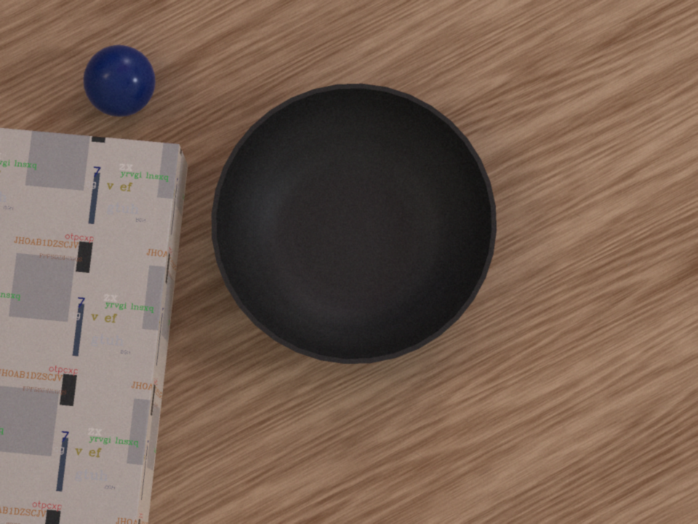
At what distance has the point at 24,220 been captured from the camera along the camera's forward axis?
3.629 ft

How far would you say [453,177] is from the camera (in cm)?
114.5

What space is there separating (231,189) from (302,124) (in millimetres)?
60

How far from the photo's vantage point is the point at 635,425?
1.140 metres

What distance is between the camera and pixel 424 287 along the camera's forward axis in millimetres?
1146

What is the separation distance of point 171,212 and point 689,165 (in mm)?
323

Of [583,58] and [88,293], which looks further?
[583,58]

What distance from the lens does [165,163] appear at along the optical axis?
3.645ft

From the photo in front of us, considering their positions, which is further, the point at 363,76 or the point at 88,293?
the point at 363,76

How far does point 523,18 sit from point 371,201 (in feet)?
0.500

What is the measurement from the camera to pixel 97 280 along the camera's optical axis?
3.607 ft

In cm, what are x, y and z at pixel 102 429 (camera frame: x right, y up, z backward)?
(-14.2, -9.7, -108.5)

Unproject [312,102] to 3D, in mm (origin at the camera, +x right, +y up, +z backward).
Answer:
(-22, 96, -1137)

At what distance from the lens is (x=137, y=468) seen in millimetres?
1081

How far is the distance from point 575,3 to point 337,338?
26.3 centimetres

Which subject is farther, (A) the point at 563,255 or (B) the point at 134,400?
(A) the point at 563,255

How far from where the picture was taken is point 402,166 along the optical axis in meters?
1.161
